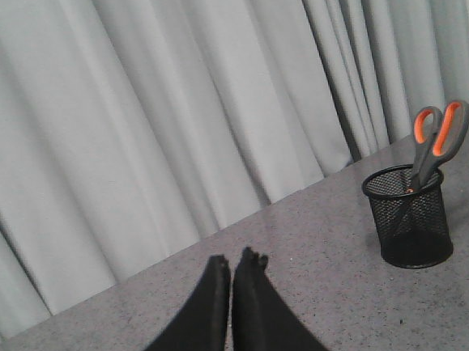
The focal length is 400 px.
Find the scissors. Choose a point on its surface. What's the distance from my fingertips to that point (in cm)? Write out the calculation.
Where the fingertips would meet: at (230, 284), depth ≈ 11.6 cm
Scissors: at (437, 145), depth ≈ 46.4 cm
Forward = object depth - fingertip depth = 46.4 - 11.6 = 34.8 cm
Right of the fingertips ≈ 23.8 cm
Down from the fingertips ≈ -6.2 cm
Distance = sqrt(forward^2 + right^2 + down^2) = sqrt(34.8^2 + 23.8^2 + (-6.2)^2) = 42.6 cm
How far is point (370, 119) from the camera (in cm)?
88.4
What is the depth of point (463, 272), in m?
0.435
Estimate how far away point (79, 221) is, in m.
0.628
